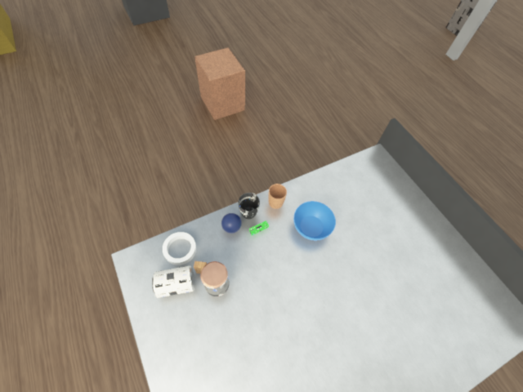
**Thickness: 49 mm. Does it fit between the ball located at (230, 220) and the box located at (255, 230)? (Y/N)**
N

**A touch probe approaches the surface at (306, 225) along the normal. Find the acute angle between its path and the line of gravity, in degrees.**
0 degrees

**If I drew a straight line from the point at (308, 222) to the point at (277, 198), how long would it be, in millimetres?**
137 mm

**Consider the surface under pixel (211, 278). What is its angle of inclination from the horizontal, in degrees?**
0 degrees

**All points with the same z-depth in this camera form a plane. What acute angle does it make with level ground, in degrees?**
31 degrees

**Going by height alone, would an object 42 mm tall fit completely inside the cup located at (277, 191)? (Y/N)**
Y

